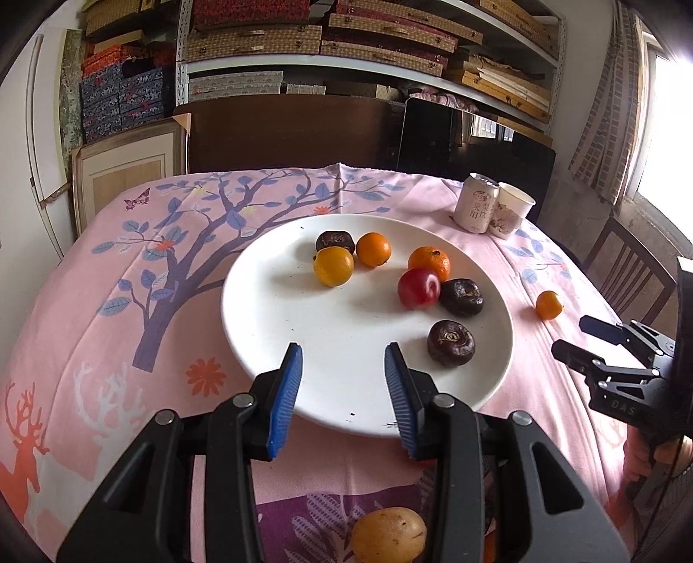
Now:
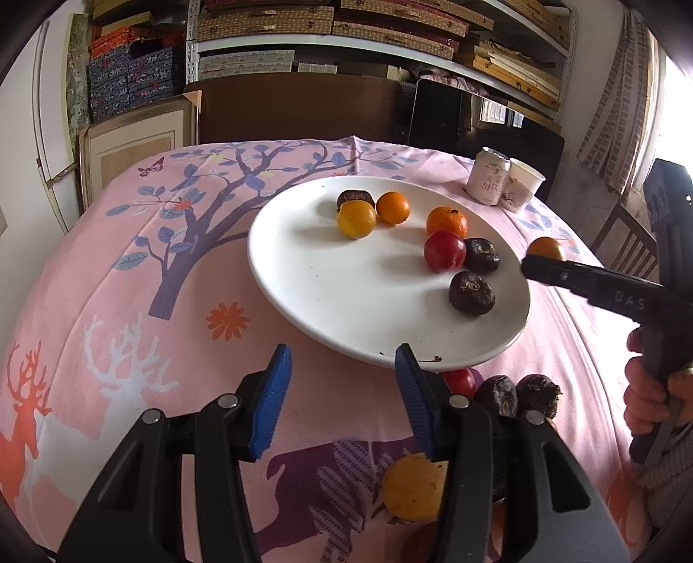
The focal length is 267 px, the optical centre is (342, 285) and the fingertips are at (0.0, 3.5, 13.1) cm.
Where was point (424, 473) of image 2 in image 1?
[388, 530]
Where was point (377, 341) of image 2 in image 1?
[350, 401]
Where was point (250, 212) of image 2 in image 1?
[230, 256]
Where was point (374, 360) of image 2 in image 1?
[343, 429]
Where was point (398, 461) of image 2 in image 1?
[366, 516]
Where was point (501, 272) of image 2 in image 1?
[485, 314]
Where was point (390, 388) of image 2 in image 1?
[360, 449]
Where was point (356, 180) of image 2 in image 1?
[336, 219]
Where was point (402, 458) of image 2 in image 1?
[370, 513]
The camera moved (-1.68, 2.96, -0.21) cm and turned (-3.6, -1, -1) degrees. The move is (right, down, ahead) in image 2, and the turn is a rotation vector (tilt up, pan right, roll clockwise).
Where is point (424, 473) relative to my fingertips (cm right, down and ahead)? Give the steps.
Match in image 1: (388, 530)
Lens distortion: too large to triangulate
Depth by eye ≈ 10.2 cm
Right of the camera ≈ 4.0 cm
Down from the camera ≈ 9.2 cm
From the fingertips = (right, down, depth) - fingertips = (4.0, 9.2, 10.2) - (0.0, 3.5, 13.1) = (4.0, 5.7, -2.9) cm
Between the fingers? no
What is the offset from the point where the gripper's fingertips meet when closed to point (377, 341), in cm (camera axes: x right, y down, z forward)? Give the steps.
Match in image 1: (350, 401)
Lens distortion: too large to triangulate
Depth by eye ≈ 17.6 cm
Right of the camera = (x - centre x) × depth / focal length = (377 - 342) × 17.6 / 267 = 2.3 cm
Down from the camera = (y - centre y) × depth / focal length = (341 - 285) × 17.6 / 267 = 3.7 cm
From the fingertips = (right, down, depth) - fingertips = (2.3, 3.7, 17.6) - (0.0, 3.5, 13.1) = (2.3, 0.2, 4.5) cm
Between the fingers? no
